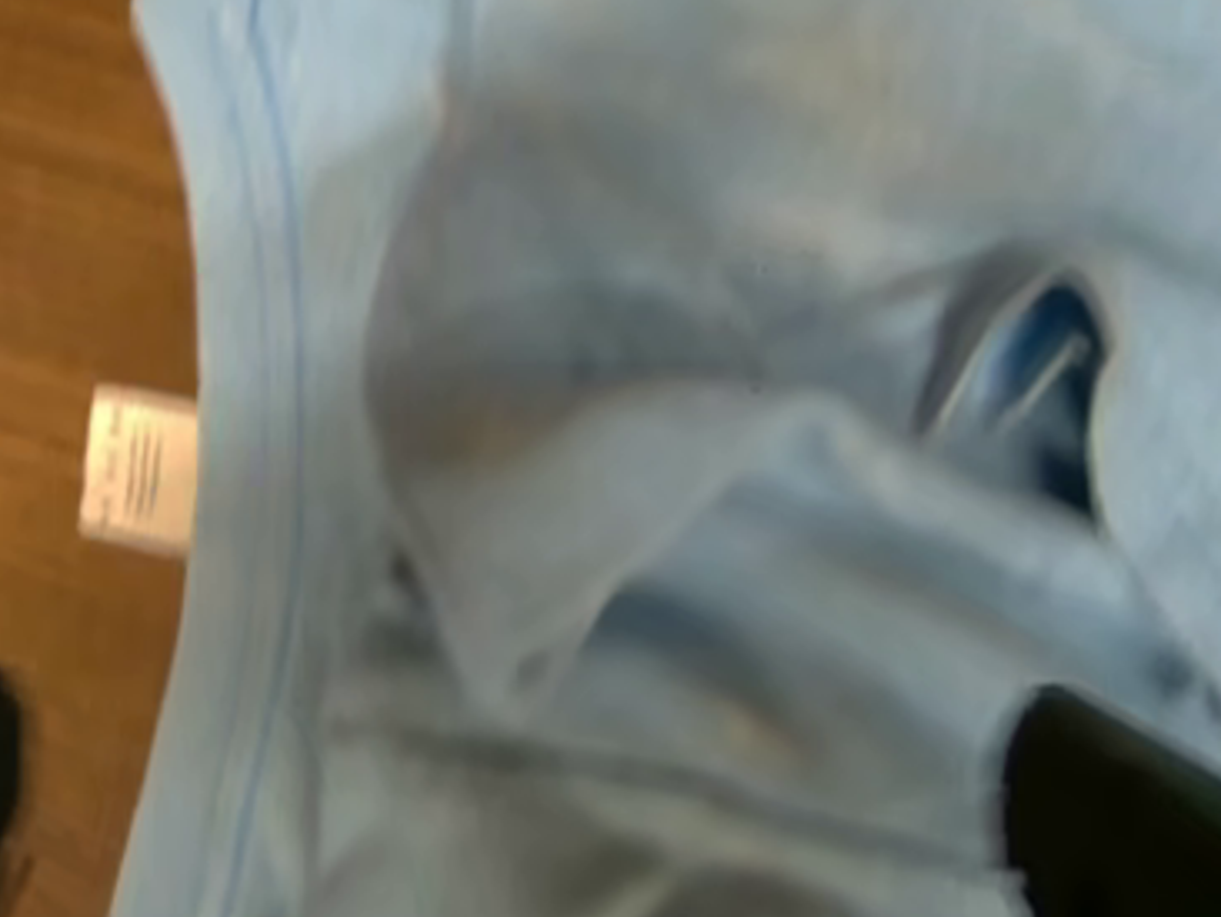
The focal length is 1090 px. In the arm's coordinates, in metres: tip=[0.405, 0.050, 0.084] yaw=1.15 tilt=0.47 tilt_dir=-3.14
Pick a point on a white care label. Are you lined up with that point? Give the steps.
White care label: pixel (141, 425)
Spot straight below the gripper: (613, 545)
Offset right in the image ≈ -0.089 m
Offset up in the image ≈ 0.015 m
Image right, in the arm's axes = (cos(yaw), sin(yaw)) = (cos(1.15), sin(1.15)) = (0.408, 0.913)
Image up, in the arm's axes = (-sin(yaw), cos(yaw)) = (-0.913, 0.408)
Move = offset right × image right + offset up × image up = -0.089 × (0.408, 0.913) + 0.015 × (-0.913, 0.408) = (-0.050, -0.075) m
Goal = tip + move = (0.405, 0.050) + (-0.050, -0.075) = (0.355, -0.025) m
Length of the move = √((-0.050)² + (-0.075)²) = 0.090 m
Lined up (within 0.02 m)? 0.090 ≥ 0.02, so no
